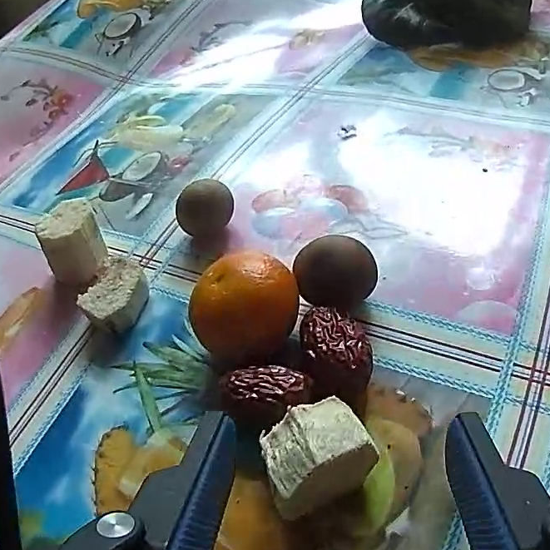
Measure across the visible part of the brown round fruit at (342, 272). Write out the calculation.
Actual size ≈ 2.6 cm
Edge pixels: (294, 264), (377, 278)
Apparent size = √((377 - 294)² + (278 - 264)²) = 84 px
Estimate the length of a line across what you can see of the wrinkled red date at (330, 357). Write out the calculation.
Actual size ≈ 1.9 cm
Edge pixels: (303, 357), (372, 357)
Apparent size = 372 - 303 = 69 px
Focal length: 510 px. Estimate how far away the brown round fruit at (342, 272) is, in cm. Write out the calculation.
Distance from the camera = focal length × actual size / apparent size = 510 × 2.6 / 84 = 15.8 cm
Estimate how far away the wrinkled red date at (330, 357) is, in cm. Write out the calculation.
Distance from the camera = focal length × actual size / apparent size = 510 × 1.9 / 69 = 14.0 cm
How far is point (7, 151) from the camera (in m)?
0.30
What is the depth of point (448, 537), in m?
0.12
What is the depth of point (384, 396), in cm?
14.6
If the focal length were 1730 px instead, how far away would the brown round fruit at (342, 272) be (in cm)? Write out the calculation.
Distance from the camera = focal length × actual size / apparent size = 1730 × 2.6 / 84 = 53.5 cm
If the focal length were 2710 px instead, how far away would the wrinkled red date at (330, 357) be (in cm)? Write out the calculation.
Distance from the camera = focal length × actual size / apparent size = 2710 × 1.9 / 69 = 74.6 cm
